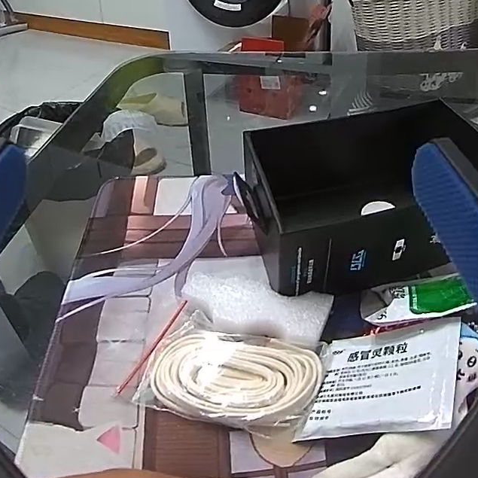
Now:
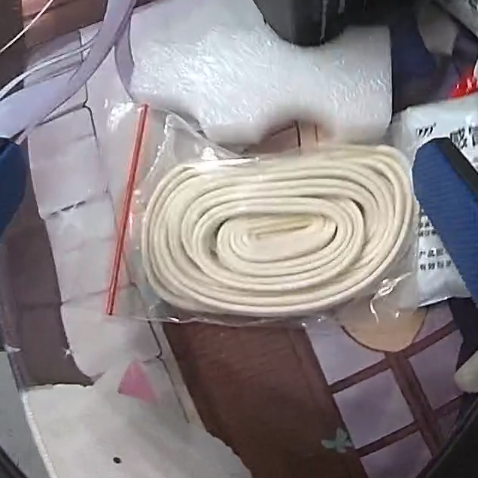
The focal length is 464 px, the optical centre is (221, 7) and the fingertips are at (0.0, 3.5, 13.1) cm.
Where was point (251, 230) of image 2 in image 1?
[219, 372]
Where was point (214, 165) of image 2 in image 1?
[213, 339]
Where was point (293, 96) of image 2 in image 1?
[267, 316]
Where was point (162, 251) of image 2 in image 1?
[165, 371]
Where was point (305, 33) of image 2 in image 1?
[284, 287]
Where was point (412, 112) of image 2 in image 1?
[334, 342]
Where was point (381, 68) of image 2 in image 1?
[321, 314]
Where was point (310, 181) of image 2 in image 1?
[261, 357]
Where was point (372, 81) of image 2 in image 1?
[313, 319]
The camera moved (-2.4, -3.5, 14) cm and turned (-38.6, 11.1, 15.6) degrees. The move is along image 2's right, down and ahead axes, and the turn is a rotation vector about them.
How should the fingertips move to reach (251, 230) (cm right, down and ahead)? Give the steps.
Match in image 1: (219, 372)
Lens distortion: too large to triangulate
Depth by eye ~ 13.4 cm
Right of the camera ~ 0.9 cm
Down from the camera ~ 7.1 cm
From the fingertips = (right, down, depth) - fingertips = (0.9, 7.1, 13.4) - (0.0, 3.5, 13.1) = (0.9, 3.6, 0.3) cm
Between the fingers? no
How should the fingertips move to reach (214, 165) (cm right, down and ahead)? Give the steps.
Match in image 1: (213, 339)
Lens distortion: too large to triangulate
Depth by eye ~ 16.0 cm
Right of the camera ~ -0.2 cm
Down from the camera ~ 5.7 cm
From the fingertips = (right, down, depth) - fingertips = (-0.2, 5.7, 16.0) - (0.0, 3.5, 13.1) = (-0.2, 2.2, 2.9) cm
Between the fingers? no
